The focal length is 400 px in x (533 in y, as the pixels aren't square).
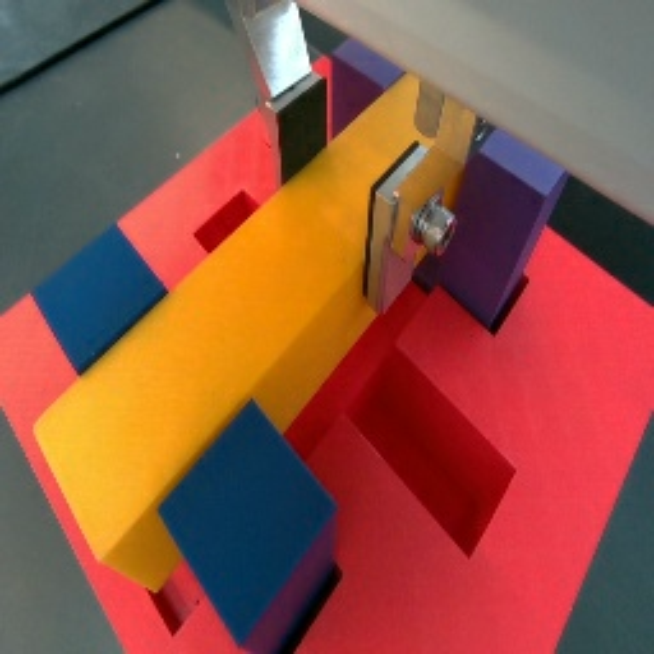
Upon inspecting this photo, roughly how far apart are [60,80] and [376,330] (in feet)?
1.07

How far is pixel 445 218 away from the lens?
0.351 feet

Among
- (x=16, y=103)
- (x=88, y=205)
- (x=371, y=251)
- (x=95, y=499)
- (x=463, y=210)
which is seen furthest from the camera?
(x=16, y=103)

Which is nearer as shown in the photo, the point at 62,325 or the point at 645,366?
the point at 62,325

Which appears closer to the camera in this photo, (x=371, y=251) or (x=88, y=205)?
(x=371, y=251)

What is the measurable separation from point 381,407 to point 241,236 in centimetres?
11.6

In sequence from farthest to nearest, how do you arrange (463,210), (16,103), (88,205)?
(16,103)
(88,205)
(463,210)

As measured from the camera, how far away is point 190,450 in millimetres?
98

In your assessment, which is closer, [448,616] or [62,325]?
[62,325]

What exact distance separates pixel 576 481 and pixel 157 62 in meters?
0.38

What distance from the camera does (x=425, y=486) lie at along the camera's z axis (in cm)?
19.7

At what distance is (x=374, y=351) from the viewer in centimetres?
18.7

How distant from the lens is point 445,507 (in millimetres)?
194

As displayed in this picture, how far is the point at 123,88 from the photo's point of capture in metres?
0.33

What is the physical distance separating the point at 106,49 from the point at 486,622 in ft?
1.37

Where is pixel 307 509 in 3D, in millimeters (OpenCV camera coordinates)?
(-3, 32, 93)

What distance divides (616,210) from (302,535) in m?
0.25

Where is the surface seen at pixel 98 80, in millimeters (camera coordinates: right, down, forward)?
(-187, -157, 334)

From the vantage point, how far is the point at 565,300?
0.612ft

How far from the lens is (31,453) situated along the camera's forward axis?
15.4cm

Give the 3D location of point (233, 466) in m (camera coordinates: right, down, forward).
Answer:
(-0.021, 0.026, 0.097)

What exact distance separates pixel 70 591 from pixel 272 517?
152 mm

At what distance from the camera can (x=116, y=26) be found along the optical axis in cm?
36.6
